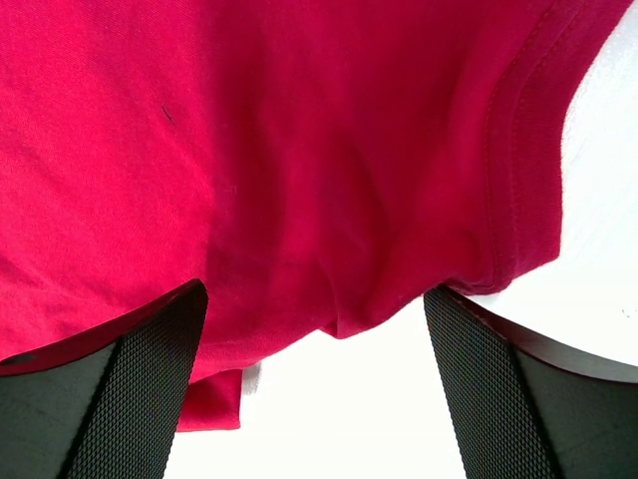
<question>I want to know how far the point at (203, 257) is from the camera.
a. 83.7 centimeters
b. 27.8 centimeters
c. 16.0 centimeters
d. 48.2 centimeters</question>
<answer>c</answer>
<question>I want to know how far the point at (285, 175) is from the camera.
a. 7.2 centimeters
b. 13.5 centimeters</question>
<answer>b</answer>
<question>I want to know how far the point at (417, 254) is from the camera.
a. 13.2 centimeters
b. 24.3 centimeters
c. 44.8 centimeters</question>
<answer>a</answer>
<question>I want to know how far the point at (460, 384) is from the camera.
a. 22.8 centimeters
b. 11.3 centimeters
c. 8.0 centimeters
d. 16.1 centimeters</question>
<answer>b</answer>
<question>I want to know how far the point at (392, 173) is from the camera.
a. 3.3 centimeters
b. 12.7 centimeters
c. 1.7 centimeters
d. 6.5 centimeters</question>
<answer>b</answer>
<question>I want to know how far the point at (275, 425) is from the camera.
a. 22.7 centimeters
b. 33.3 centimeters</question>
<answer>a</answer>
